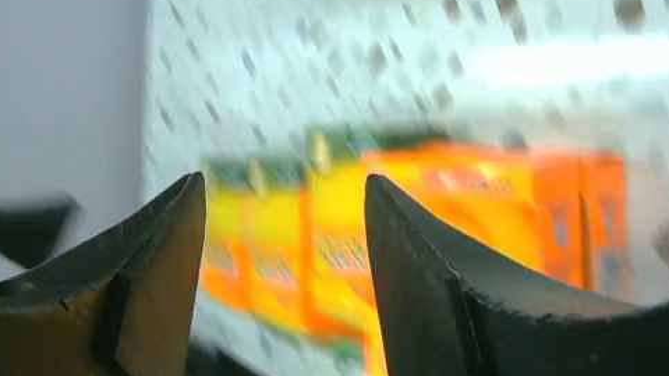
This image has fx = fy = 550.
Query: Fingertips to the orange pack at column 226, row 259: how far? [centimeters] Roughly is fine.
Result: 33
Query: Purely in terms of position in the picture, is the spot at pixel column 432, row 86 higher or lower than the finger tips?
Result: higher
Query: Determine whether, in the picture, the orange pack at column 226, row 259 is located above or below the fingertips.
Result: below
